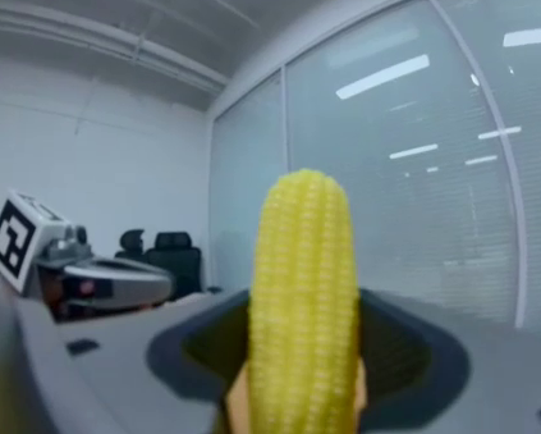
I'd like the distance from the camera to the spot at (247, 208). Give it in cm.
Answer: 147.5
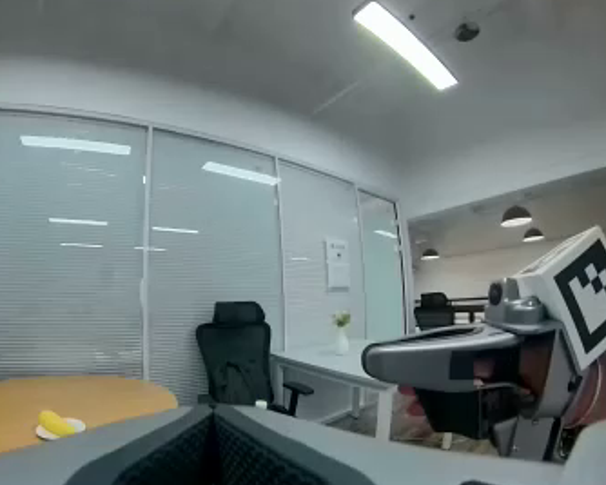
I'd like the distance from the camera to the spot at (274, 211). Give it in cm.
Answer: 220.4
